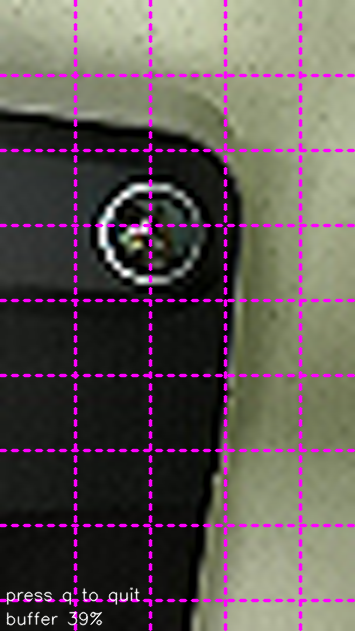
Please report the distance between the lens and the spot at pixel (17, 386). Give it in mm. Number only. 360
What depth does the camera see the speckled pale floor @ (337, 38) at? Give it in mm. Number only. 613
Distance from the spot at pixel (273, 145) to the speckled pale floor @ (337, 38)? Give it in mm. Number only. 110
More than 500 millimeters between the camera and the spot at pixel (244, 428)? Yes.
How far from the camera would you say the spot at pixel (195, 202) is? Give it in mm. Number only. 342
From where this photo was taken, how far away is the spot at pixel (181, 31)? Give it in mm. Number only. 597
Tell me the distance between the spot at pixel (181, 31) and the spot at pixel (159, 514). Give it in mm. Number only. 419
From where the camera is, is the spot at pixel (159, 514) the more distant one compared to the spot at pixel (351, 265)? No.
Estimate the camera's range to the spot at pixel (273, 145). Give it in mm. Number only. 630
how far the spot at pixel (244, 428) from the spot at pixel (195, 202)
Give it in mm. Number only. 421
